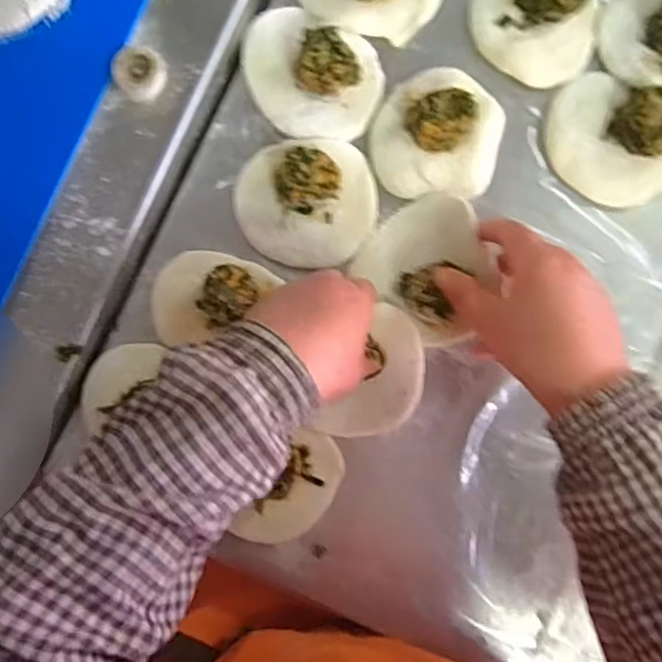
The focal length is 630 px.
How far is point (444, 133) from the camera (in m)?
0.419
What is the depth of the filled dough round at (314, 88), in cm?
42.9
